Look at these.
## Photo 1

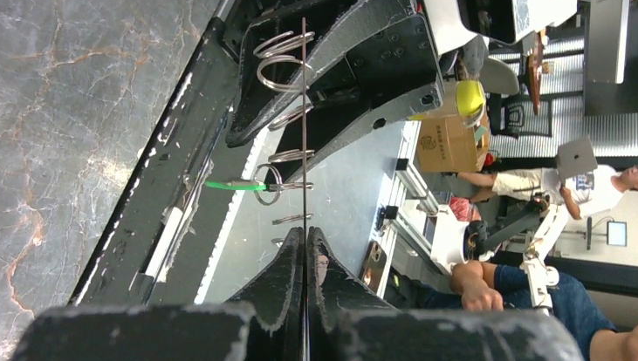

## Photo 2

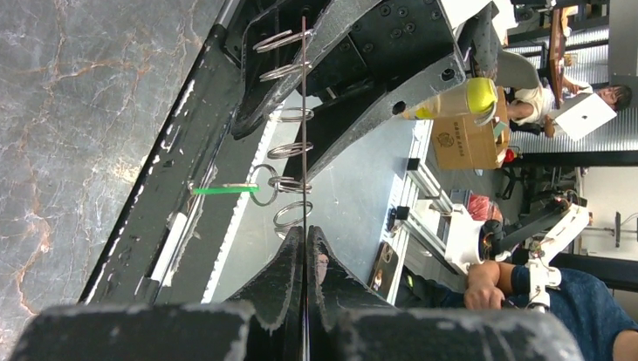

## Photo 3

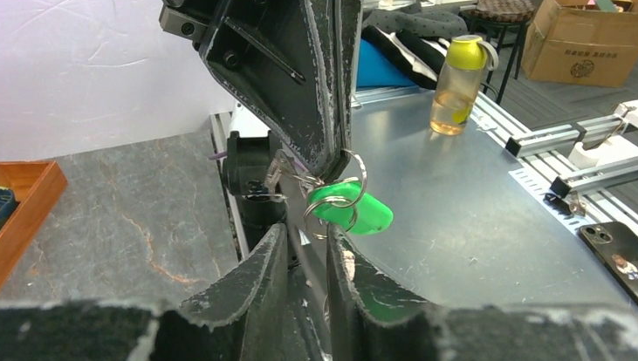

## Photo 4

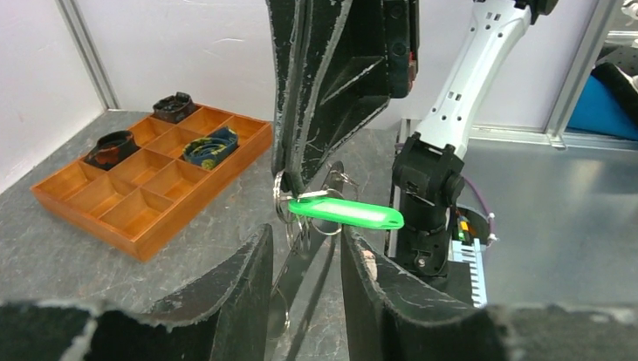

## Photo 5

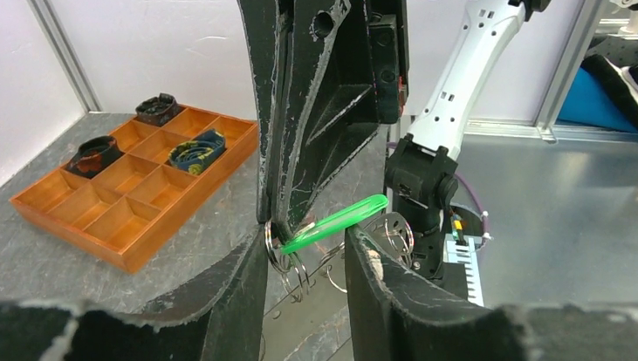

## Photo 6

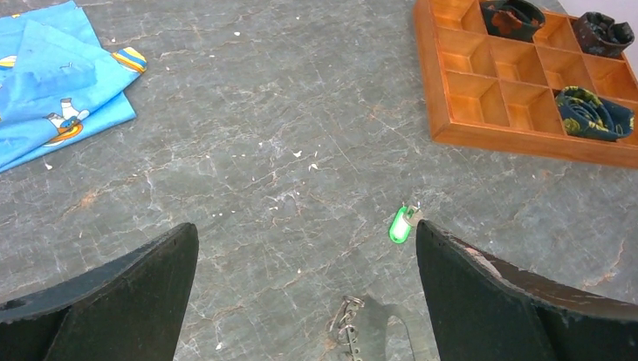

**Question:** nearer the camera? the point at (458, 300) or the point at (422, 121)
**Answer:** Going with the point at (458, 300).

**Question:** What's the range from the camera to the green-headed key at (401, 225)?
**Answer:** Roughly 44.4 cm from the viewpoint.

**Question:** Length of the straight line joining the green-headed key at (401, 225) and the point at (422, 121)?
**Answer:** It comes to 16.3 cm.

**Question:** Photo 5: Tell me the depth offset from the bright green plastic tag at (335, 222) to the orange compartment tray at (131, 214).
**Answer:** Approximately 45.8 cm.

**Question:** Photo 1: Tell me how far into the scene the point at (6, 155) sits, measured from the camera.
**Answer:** 26.1 cm.

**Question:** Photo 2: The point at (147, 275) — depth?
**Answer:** About 35.6 cm from the camera.

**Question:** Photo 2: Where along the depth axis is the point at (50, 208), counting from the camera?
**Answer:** Estimated at 29.2 cm.

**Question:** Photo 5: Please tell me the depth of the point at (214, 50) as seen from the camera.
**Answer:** The depth is 77.3 cm.

